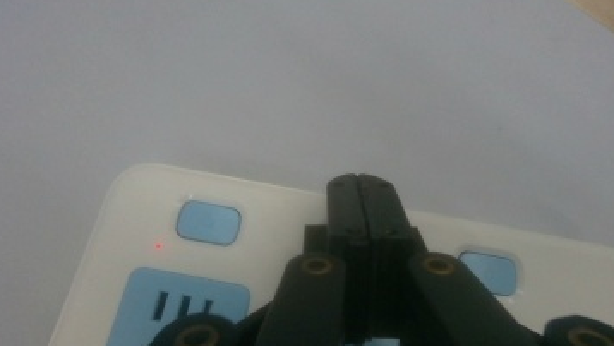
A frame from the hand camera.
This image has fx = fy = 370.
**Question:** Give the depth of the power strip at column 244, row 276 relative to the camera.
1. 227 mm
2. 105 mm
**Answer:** 2

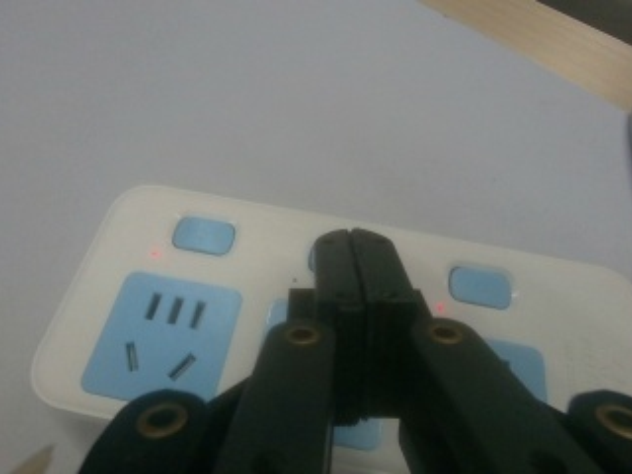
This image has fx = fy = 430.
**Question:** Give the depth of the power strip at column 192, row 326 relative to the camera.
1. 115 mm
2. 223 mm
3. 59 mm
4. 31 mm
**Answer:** 1

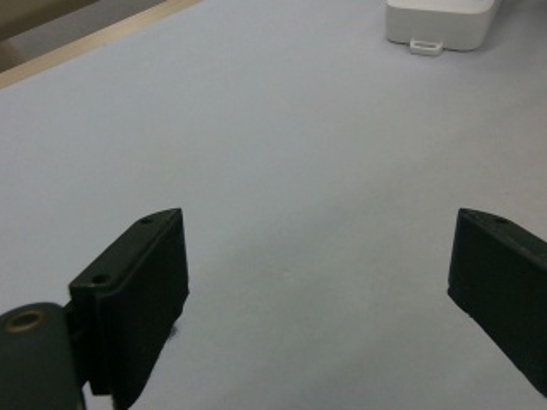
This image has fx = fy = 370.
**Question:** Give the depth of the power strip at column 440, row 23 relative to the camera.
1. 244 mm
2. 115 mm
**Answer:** 1

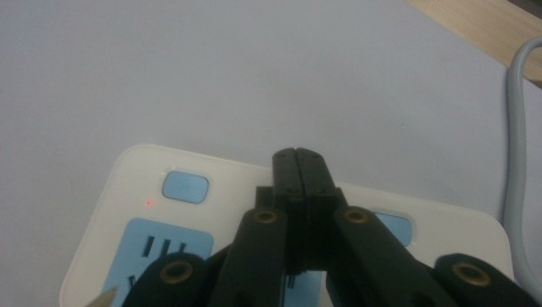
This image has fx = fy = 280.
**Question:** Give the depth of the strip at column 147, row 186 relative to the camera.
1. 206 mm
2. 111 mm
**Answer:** 2

